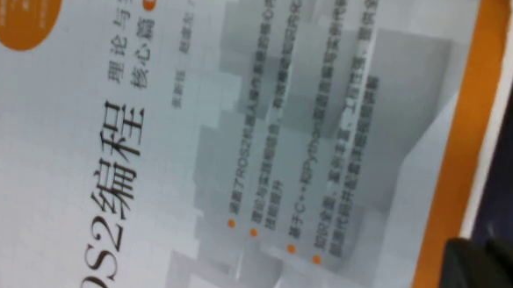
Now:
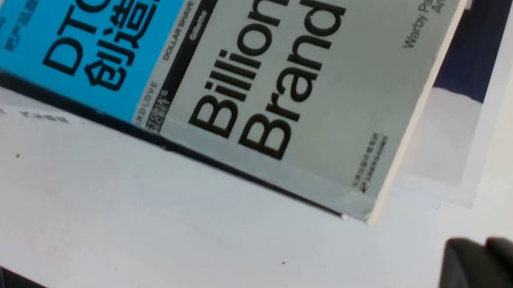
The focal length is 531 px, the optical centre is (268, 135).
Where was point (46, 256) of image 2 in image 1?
out of view
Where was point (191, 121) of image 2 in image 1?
out of view
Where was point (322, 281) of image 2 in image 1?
out of view
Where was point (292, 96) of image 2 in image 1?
out of view
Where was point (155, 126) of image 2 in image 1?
out of view
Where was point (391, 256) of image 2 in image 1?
out of view
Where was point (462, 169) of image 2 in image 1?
out of view
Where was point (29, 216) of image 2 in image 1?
out of view
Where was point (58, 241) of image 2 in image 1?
out of view
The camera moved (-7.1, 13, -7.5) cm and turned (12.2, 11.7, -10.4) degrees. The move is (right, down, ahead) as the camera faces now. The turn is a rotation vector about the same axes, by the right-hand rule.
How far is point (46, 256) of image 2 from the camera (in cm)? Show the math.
In image 1: out of view, so can't triangulate
Estimated depth ≈ 38.7 cm
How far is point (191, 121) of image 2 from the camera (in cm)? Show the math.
In image 1: out of view, so can't triangulate
Estimated depth ≈ 25.6 cm
